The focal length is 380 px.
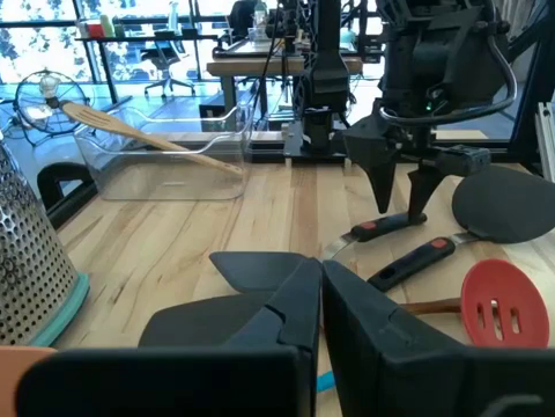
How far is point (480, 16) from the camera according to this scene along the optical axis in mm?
305

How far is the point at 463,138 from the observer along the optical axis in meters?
0.736

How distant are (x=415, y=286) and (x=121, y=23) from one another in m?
4.307

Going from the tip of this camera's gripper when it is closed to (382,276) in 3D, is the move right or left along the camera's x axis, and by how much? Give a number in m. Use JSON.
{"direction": "right", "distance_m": 0.096}

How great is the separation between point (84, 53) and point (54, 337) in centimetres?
446.0

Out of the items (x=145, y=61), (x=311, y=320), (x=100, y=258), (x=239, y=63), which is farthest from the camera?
(x=145, y=61)

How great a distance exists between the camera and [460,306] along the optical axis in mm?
316

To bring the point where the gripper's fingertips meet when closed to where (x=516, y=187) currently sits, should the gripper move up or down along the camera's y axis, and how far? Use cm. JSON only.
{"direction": "up", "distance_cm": 4.7}

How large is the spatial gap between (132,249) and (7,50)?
475.9cm

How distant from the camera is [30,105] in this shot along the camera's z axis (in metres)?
3.478

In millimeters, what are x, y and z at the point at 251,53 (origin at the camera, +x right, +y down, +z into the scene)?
(-129, -775, 1888)

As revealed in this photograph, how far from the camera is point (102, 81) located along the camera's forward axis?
4.129 meters

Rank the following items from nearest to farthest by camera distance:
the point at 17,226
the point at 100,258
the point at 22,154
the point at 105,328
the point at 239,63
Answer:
1. the point at 17,226
2. the point at 105,328
3. the point at 100,258
4. the point at 239,63
5. the point at 22,154

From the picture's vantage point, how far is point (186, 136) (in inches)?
28.34

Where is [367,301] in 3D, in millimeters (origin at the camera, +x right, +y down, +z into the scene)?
(18, 19, 76)

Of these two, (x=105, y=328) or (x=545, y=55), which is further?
(x=545, y=55)

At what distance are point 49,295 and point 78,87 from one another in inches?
151.88

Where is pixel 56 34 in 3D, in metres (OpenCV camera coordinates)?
(-2.299, -1.808, 3.937)

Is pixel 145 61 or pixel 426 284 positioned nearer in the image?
pixel 426 284

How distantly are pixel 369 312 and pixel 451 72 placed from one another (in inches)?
11.96

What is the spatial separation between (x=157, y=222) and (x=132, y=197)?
9.3 centimetres

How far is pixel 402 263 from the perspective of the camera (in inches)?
15.50

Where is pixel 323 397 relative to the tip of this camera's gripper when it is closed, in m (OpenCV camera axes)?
(0.022, 0.125, 0.175)

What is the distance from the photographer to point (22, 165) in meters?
3.004

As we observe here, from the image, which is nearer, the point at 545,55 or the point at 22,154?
the point at 545,55

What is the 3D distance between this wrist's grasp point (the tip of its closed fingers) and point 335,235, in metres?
0.378

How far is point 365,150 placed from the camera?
0.377 meters
